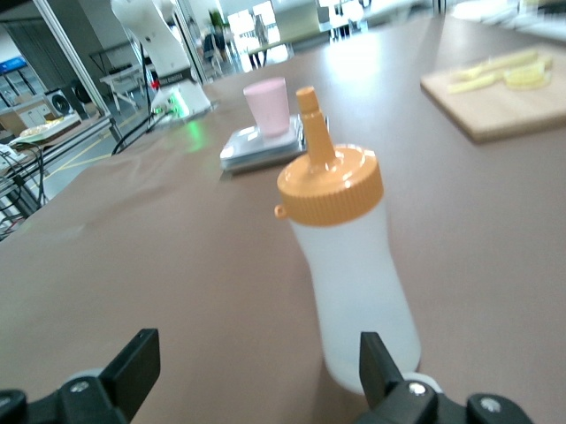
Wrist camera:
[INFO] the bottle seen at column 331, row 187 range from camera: 155mm
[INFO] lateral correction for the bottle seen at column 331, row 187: right
